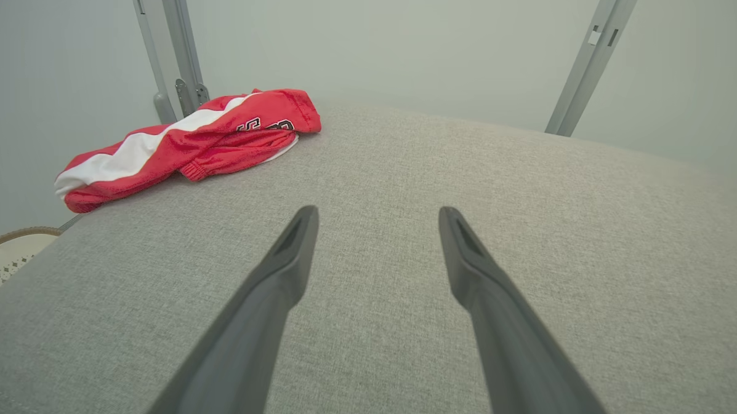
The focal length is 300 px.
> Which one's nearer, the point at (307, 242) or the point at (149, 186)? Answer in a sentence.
The point at (307, 242) is closer to the camera.
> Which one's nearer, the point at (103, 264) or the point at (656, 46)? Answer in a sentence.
The point at (103, 264) is closer to the camera.
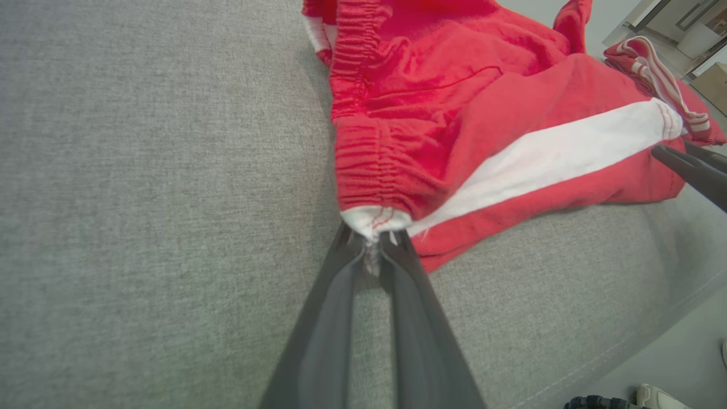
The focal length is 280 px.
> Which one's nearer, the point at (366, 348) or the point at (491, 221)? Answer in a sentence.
The point at (366, 348) is closer to the camera.
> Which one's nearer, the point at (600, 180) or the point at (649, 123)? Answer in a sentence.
The point at (600, 180) is closer to the camera.
